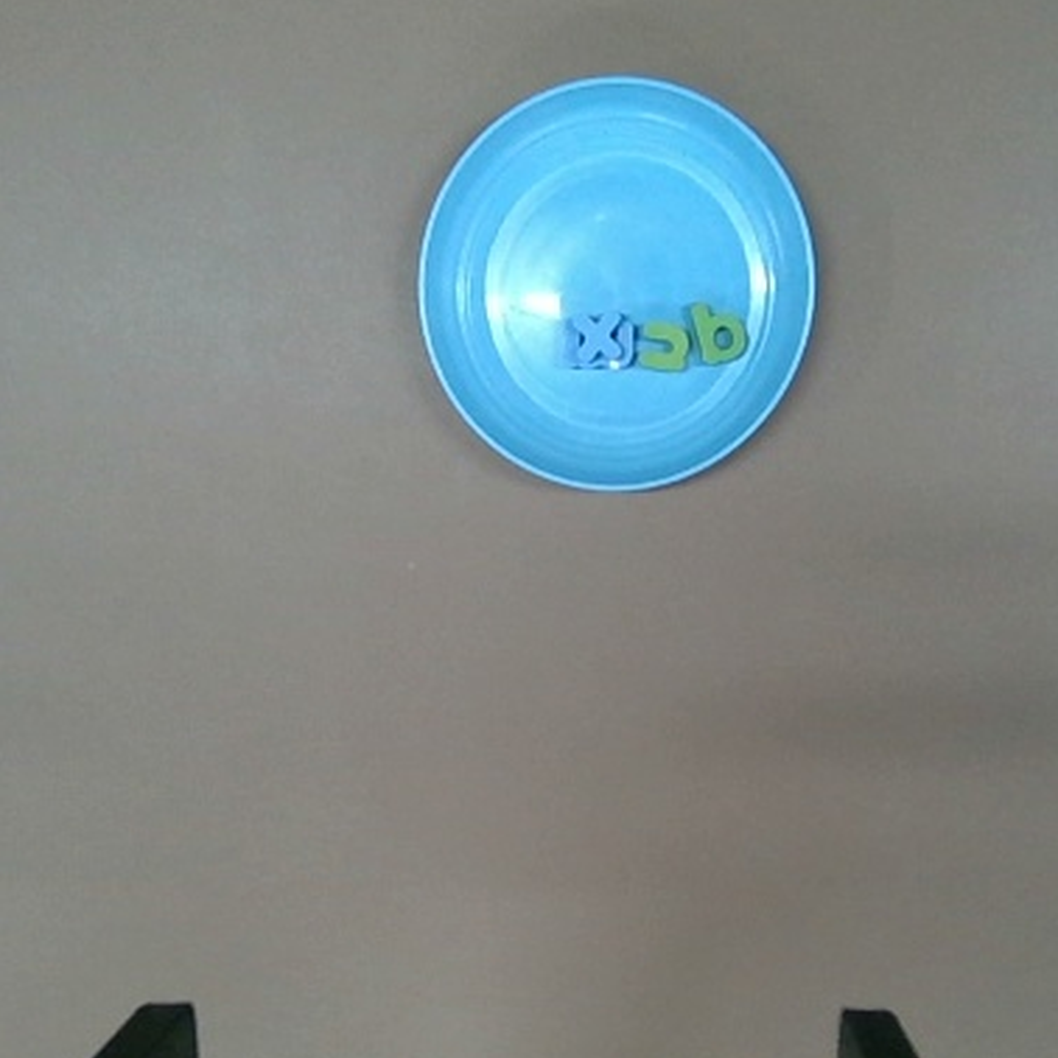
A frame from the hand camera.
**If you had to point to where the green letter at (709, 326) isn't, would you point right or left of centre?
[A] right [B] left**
B

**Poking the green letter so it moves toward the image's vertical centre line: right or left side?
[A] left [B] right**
B

